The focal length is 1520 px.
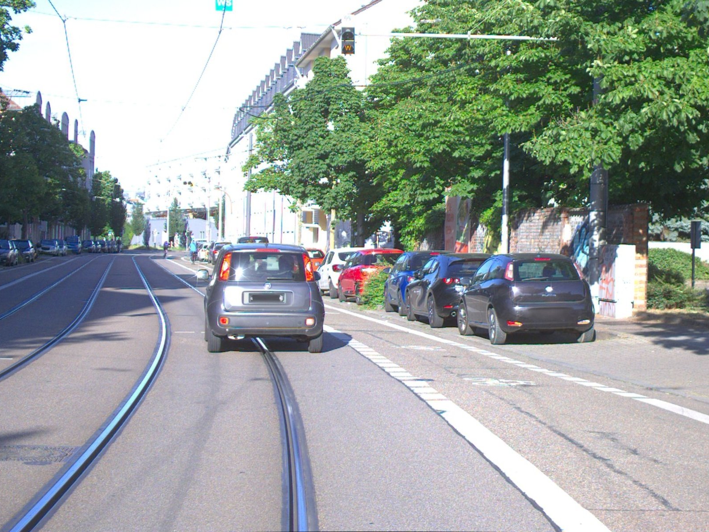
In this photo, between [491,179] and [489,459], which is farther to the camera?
[491,179]

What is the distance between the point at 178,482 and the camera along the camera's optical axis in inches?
382

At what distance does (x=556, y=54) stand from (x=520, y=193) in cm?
682

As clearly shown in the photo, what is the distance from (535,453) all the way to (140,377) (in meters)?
6.91

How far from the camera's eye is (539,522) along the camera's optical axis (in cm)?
819

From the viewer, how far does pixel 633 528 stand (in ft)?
26.4

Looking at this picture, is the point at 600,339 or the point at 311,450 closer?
the point at 311,450

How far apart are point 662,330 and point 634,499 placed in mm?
17524

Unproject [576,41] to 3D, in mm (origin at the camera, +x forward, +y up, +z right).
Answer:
(28694, 4210, 4197)

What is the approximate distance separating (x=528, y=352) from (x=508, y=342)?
1577mm

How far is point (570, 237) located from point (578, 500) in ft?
87.9

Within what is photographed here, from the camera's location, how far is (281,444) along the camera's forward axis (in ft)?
38.6

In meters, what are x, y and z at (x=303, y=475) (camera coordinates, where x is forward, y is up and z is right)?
(10.43, -1.43, -0.35)

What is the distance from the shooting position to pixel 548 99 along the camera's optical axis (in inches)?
1395

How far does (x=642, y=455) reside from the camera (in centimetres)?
1110

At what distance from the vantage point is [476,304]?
89.6 feet

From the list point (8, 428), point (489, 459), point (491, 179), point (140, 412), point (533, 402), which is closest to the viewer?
point (489, 459)

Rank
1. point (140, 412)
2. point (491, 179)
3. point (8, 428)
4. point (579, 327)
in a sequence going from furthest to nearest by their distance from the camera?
point (491, 179) → point (579, 327) → point (140, 412) → point (8, 428)

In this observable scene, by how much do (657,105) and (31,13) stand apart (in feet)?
57.8

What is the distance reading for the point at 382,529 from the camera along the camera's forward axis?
323 inches

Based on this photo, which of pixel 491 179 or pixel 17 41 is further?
pixel 491 179

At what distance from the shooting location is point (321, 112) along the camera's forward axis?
172 feet

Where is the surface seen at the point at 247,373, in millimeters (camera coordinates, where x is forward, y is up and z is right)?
(17862, -1248, -1259)
